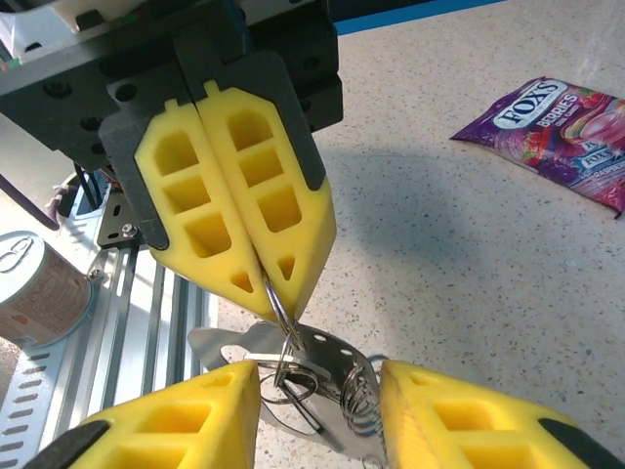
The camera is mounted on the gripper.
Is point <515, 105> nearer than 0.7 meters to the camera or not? yes
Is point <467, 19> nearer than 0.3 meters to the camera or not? no
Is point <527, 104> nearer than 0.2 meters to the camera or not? no
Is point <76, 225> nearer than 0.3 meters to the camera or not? no
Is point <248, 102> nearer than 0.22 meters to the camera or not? yes
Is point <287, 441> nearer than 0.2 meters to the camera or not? no
